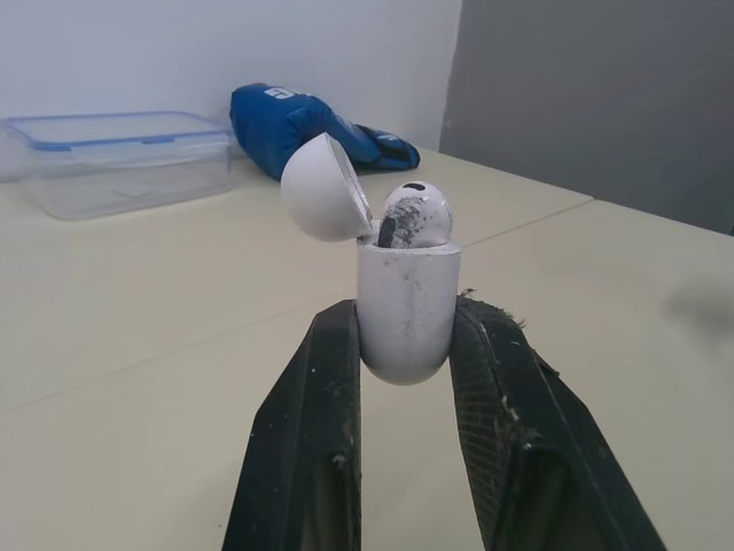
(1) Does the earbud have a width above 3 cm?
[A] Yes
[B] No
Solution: [B]
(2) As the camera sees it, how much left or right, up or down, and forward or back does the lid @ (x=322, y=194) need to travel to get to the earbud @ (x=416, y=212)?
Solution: 1.7 cm right, 0.3 cm down and 0.0 cm forward
